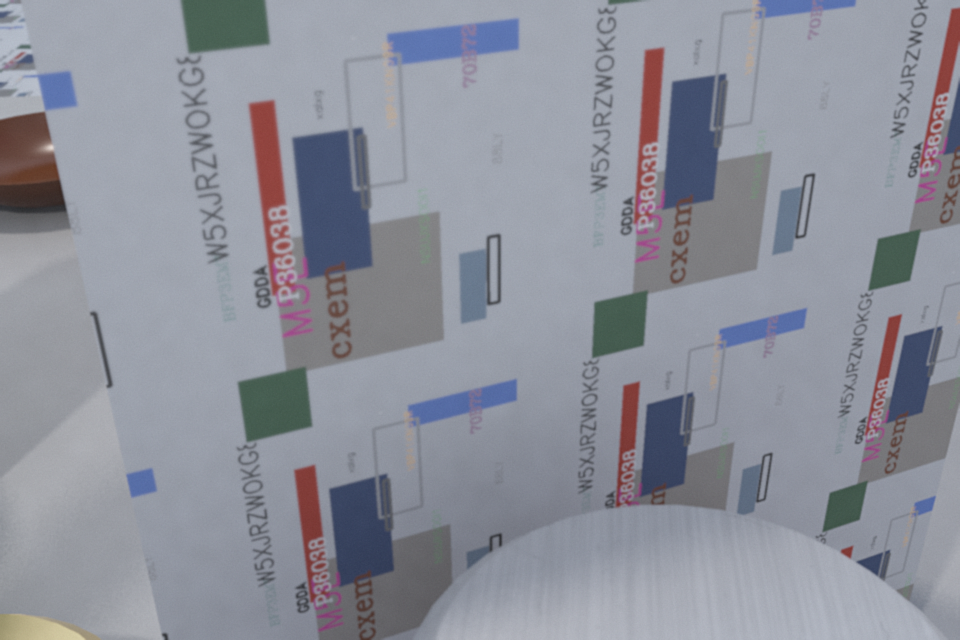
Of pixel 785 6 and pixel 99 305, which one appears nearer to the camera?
pixel 99 305

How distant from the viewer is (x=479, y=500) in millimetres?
187

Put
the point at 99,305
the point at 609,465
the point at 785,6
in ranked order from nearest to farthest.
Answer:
1. the point at 99,305
2. the point at 785,6
3. the point at 609,465

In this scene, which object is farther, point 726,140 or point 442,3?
point 726,140

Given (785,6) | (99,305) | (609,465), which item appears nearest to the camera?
(99,305)

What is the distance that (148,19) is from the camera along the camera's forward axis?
5.07 inches

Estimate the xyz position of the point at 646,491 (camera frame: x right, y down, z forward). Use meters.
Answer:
(0.032, 0.033, 0.203)

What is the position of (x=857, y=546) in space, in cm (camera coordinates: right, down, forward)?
(8.6, 5.2, 24.0)

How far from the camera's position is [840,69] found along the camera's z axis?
0.175 metres

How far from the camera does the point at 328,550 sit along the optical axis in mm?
178

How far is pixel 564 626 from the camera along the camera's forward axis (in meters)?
0.137

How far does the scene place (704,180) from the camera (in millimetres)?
174

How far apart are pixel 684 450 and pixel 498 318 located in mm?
54

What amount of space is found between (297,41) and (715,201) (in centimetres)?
7.7

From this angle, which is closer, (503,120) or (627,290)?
(503,120)

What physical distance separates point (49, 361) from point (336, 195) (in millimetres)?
300

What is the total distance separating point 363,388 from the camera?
166mm

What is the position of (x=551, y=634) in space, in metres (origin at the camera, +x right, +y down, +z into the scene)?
(0.009, 0.041, 0.136)

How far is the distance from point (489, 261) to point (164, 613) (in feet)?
0.254

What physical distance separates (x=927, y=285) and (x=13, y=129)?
1.731 feet

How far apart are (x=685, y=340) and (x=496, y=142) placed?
0.186ft

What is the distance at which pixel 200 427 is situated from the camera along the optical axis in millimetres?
158

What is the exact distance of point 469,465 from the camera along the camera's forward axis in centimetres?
18.2
